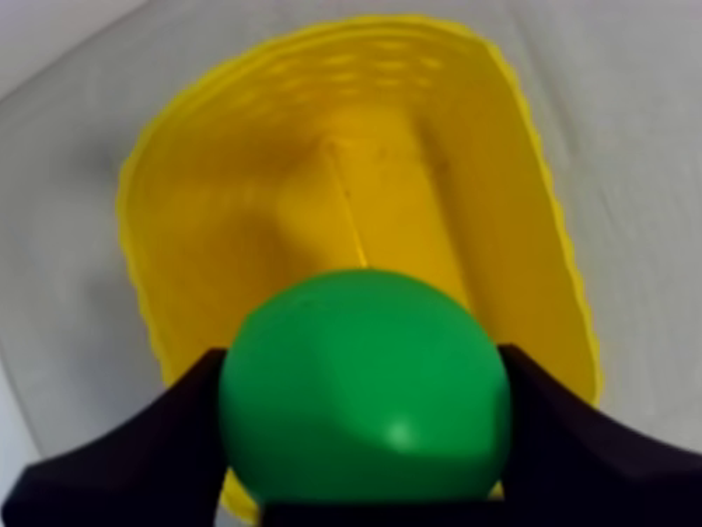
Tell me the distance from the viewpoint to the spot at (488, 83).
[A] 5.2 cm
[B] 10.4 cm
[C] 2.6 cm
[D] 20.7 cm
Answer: [D]
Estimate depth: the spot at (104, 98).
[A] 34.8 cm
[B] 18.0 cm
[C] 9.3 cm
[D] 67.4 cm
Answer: [A]
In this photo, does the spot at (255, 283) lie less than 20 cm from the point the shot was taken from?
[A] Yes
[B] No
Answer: [B]
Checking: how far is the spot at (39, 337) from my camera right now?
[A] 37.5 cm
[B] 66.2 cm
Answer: [A]
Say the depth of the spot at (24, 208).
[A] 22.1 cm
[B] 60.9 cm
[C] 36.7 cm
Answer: [C]
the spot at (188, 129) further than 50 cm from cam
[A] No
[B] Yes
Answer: [A]
